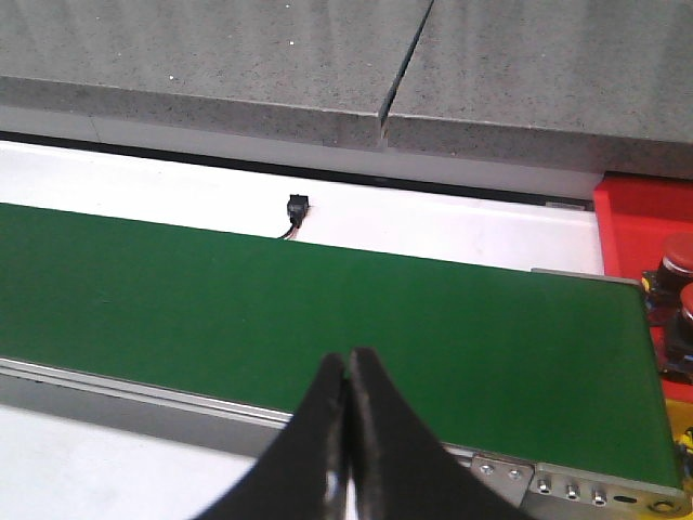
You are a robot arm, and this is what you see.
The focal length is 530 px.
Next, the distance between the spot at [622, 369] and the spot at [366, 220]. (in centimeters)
28.5 centimeters
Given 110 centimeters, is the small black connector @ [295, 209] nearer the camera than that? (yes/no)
yes
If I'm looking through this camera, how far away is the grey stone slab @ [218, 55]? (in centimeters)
64.1 centimeters
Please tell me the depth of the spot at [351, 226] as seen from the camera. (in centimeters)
55.0 centimeters
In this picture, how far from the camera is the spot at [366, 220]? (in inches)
21.9 inches
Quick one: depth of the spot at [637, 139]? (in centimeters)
47.9 centimeters
